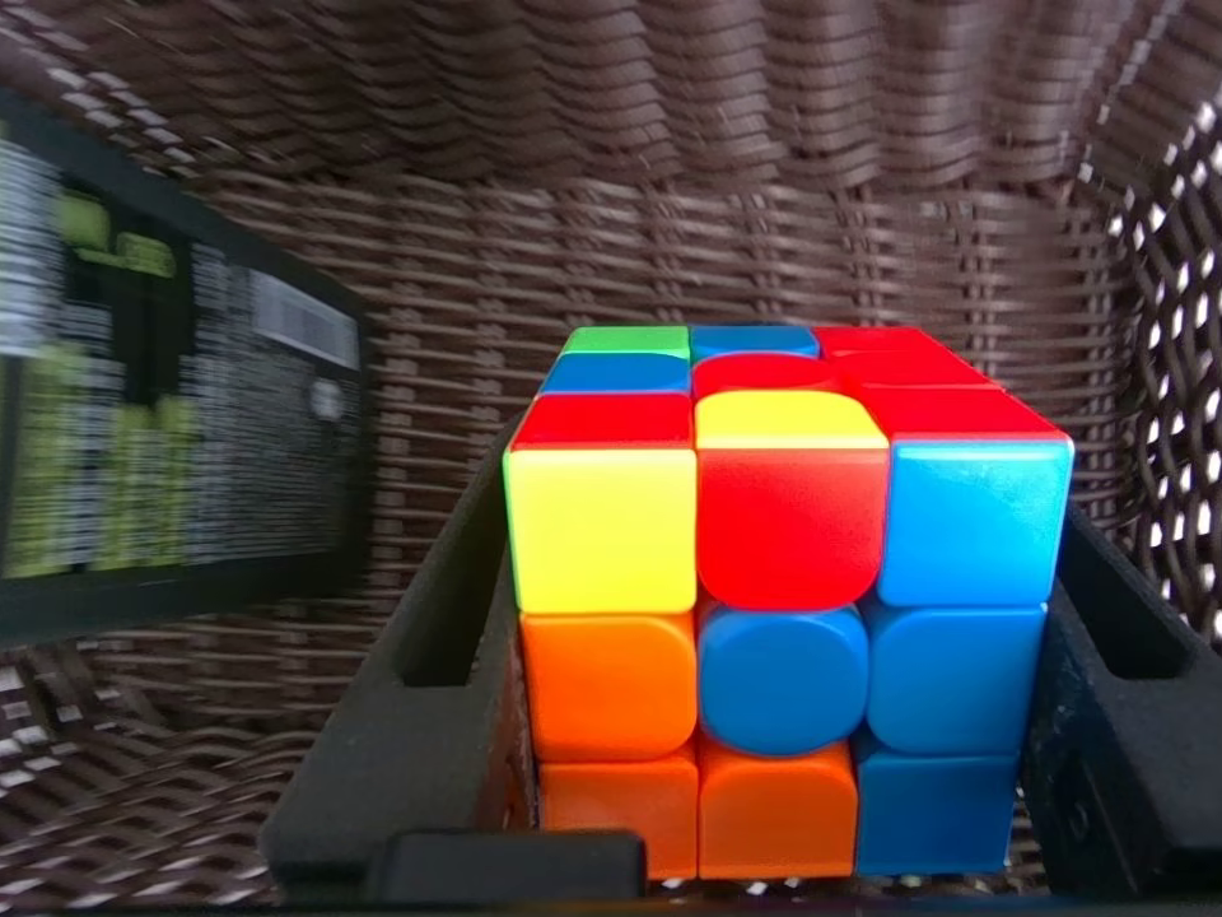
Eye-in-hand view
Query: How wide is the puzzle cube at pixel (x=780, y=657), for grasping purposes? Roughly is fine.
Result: 2 cm.
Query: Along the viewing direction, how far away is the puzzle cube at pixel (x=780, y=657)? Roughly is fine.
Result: 9 cm.
